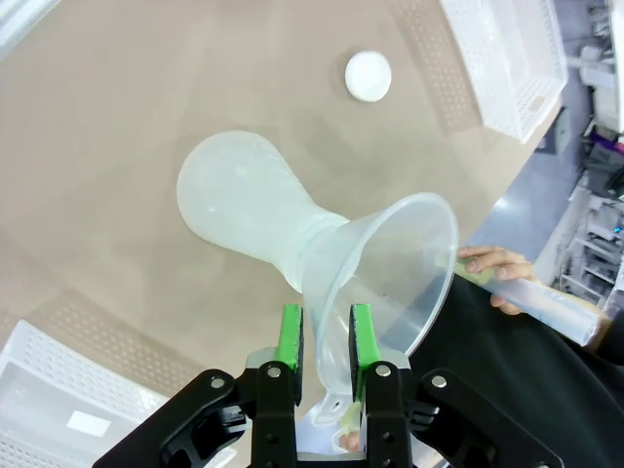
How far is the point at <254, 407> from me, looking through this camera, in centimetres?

9.3 cm.

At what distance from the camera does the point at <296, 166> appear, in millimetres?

Roughly 350 mm.

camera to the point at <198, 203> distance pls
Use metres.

I'd estimate 0.301 m.

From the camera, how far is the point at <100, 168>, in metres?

Roughly 0.251 m.

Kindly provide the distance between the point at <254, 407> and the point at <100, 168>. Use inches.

Somewhere around 9.8 in.

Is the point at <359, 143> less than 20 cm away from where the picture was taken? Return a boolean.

False

